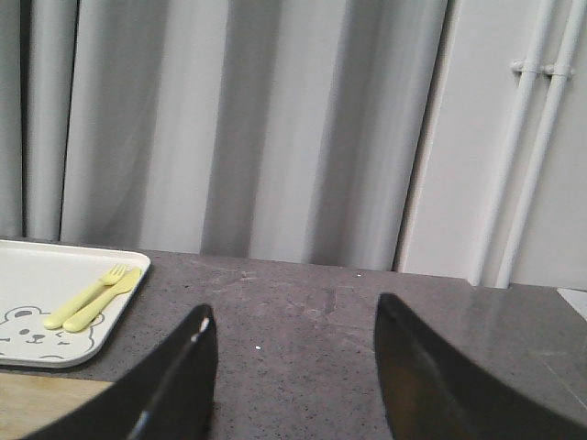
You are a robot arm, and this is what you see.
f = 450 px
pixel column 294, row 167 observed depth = 73.5 cm.
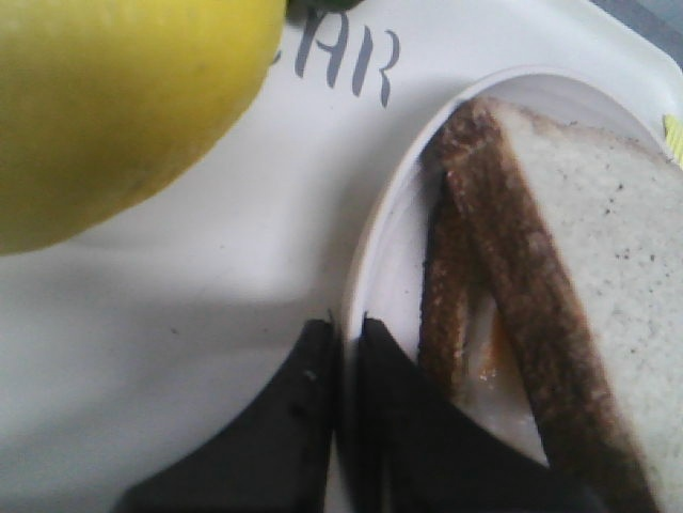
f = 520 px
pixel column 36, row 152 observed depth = 7.1 cm.
